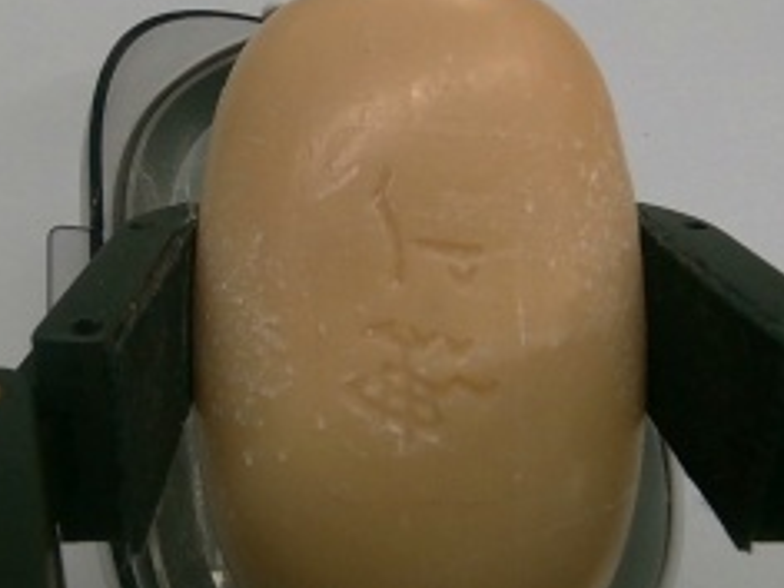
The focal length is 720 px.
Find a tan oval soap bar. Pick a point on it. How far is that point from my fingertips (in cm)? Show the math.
Where the fingertips would meet: pixel (394, 260), depth ≈ 11.4 cm
Tan oval soap bar: pixel (423, 303), depth ≈ 7.7 cm
Forward = object depth - fingertip depth = 7.7 - 11.4 = -3.7 cm
Right of the fingertips ≈ 0.0 cm
Down from the fingertips ≈ 0.2 cm
Distance = sqrt(forward^2 + right^2 + down^2) = sqrt((-3.7)^2 + 0.0^2 + 0.2^2) = 3.7 cm
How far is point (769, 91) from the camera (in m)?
0.204
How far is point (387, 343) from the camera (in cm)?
7.6
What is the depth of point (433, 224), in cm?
7.8
